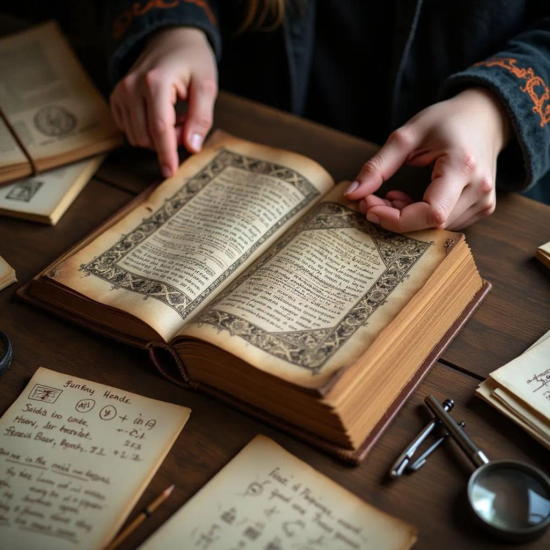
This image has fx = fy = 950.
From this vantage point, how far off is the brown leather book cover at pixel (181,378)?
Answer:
The camera is 0.749 m from the brown leather book cover at pixel (181,378).
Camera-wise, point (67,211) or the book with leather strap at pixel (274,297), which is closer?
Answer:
The book with leather strap at pixel (274,297), it seems.
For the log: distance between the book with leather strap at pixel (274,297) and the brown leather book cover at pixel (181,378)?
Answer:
About 0.098 m apart.
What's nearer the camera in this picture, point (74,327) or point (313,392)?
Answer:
Point (313,392) is the nearer one.
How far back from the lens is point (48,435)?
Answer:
The depth is 0.714 m.
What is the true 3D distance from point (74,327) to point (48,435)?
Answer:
Just about 0.108 m.
